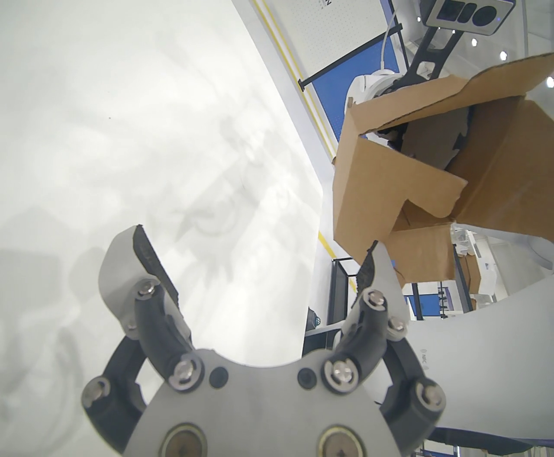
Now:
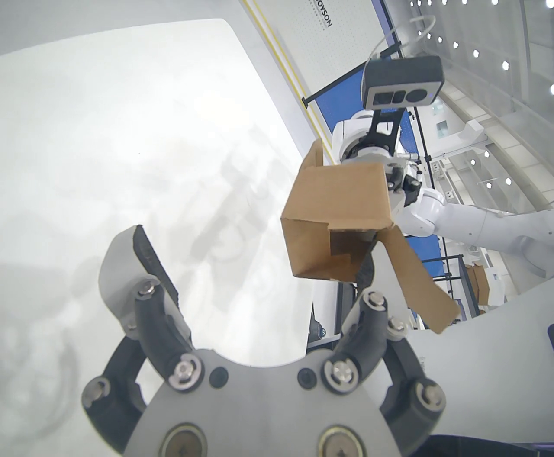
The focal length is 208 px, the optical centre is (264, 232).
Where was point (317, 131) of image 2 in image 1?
[313, 115]
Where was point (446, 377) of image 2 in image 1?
[444, 370]
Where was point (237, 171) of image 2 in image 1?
[230, 146]
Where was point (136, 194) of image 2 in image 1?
[107, 165]
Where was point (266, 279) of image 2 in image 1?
[262, 268]
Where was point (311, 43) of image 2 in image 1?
[309, 21]
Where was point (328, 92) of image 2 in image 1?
[325, 75]
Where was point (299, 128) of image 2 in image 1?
[295, 112]
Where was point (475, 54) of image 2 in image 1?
[474, 42]
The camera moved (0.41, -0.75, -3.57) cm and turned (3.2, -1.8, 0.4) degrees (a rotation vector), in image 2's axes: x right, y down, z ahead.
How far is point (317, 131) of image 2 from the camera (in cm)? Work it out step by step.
Same point in image 1: (313, 115)
Lens distortion: small
Without the rotation = (313, 115) rotated by (-3.2, 1.8, -0.4) degrees = (318, 129)
Parallax in y = 129 - 131 = -2 px, too small to triangulate
Depth: about 288.7 cm
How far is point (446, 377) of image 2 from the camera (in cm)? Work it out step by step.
Same point in image 1: (444, 370)
Lens distortion: too large to triangulate
Depth: about 36.1 cm
